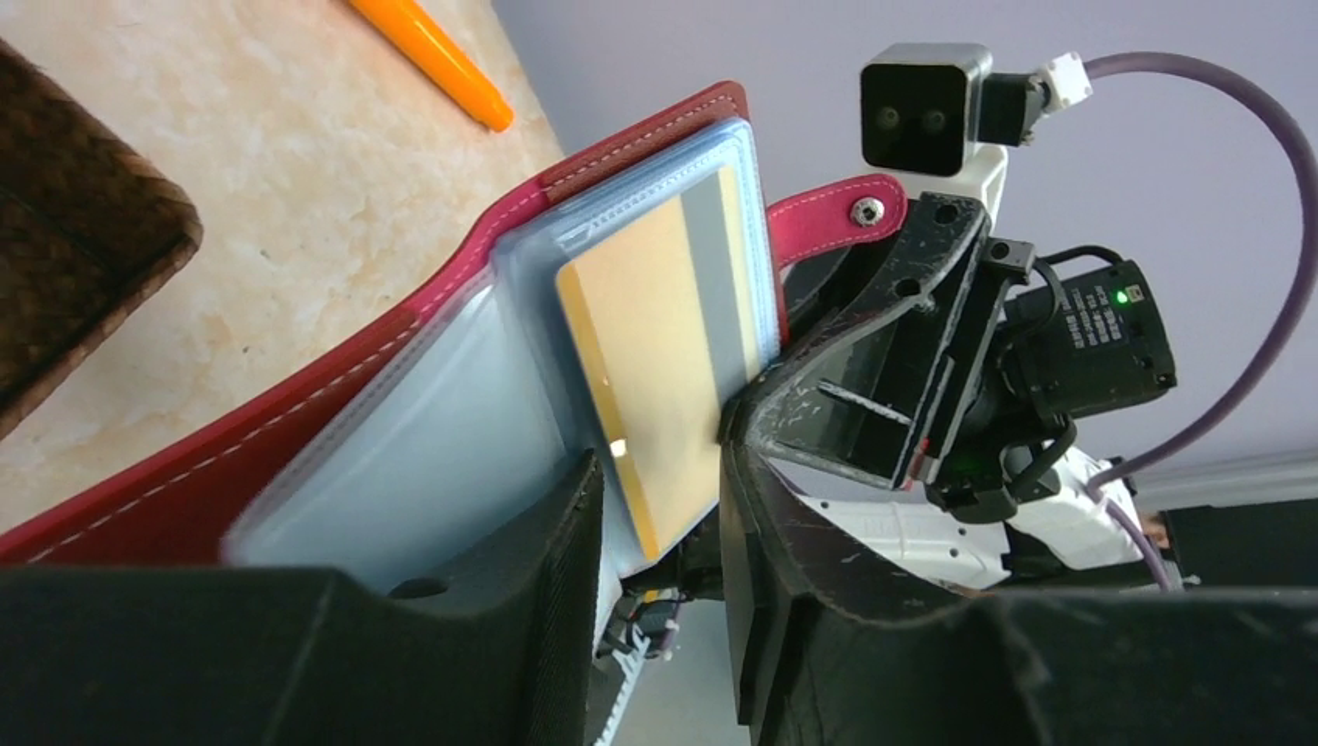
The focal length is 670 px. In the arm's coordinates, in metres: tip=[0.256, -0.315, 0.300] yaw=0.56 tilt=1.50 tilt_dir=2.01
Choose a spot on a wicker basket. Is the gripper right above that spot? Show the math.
Wicker basket: pixel (98, 218)
Going straight down, the gripper lands at: (643, 467)
Offset right in the picture ≈ -0.074 m
Offset up in the picture ≈ 0.147 m
Picture right, in the arm's axes = (cos(yaw), sin(yaw)) = (cos(0.56), sin(0.56)) = (0.847, 0.531)
Picture up, in the arm's axes = (-sin(yaw), cos(yaw)) = (-0.531, 0.847)
Move = offset right · picture right + offset up · picture up = -0.074 · (0.847, 0.531) + 0.147 · (-0.531, 0.847) = (-0.141, 0.085) m
New position = tip + move = (0.256, -0.315) + (-0.141, 0.085) = (0.115, -0.230) m
Length of the move = √((-0.141)² + 0.085²) = 0.165 m
Lined up (within 0.02 m)? 0.165 ≥ 0.02, so no
